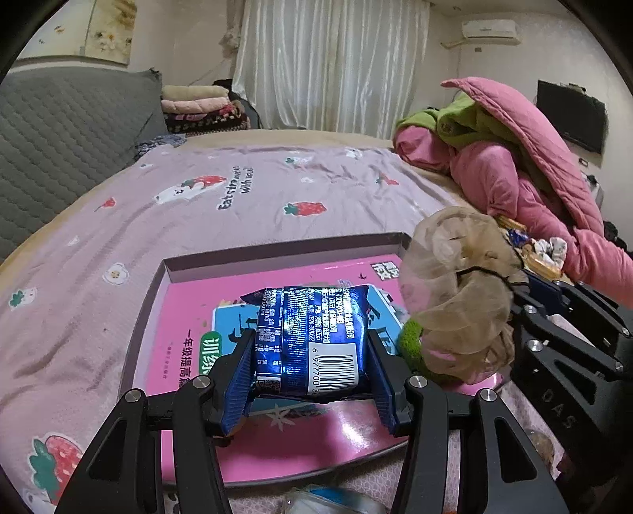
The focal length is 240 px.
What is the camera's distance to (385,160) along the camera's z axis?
0.728m

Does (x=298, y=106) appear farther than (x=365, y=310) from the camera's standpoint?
Yes

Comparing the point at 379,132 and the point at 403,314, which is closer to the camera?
the point at 403,314

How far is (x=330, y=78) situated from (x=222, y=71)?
1.155 metres

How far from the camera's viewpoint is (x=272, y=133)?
1.229 meters

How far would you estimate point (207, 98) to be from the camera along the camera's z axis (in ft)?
4.283

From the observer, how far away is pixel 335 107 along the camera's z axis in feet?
7.387

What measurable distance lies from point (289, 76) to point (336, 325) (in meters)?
2.777

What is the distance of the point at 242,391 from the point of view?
0.265 feet

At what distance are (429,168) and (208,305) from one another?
88.0 cm

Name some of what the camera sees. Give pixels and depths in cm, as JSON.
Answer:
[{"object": "lilac bedsheet", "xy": [118, 245], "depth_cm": 28.3}, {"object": "pink tray", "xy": [186, 299], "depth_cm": 23.1}]

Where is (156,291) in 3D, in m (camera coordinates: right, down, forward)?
(-0.159, 0.021, 0.211)

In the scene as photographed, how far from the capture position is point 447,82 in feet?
1.585

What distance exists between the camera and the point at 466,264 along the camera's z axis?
0.350 feet

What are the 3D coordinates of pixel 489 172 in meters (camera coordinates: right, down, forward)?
(0.453, -0.252, 0.469)

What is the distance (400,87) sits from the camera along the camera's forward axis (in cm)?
217.5

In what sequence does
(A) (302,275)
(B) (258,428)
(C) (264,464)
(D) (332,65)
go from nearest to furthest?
1. (C) (264,464)
2. (B) (258,428)
3. (A) (302,275)
4. (D) (332,65)

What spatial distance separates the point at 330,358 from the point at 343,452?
0.083 m
